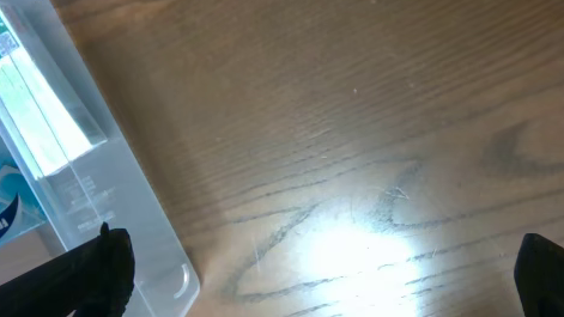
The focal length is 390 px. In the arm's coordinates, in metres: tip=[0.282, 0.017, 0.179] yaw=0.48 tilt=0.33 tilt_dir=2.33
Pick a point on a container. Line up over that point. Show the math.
Container: pixel (17, 56)
Spot straight below the gripper: (350, 141)
Error right in the image ≈ -0.232 m
Error up in the image ≈ 0.061 m
Image right, in the arm's axes = (cos(yaw), sin(yaw)) = (cos(0.48), sin(0.48)) = (0.887, 0.462)
Image up, in the arm's axes = (-sin(yaw), cos(yaw)) = (-0.462, 0.887)
Move = error right * image right + error up * image up = -0.232 * (0.887, 0.462) + 0.061 * (-0.462, 0.887) = (-0.234, -0.053) m
New position = tip + move = (0.282, 0.017) + (-0.234, -0.053) = (0.048, -0.036) m
Length of the move = sqrt((-0.234)^2 + (-0.053)^2) = 0.240 m
Lined up before moving (within 0.02 m)? 0.240 >= 0.02, so no
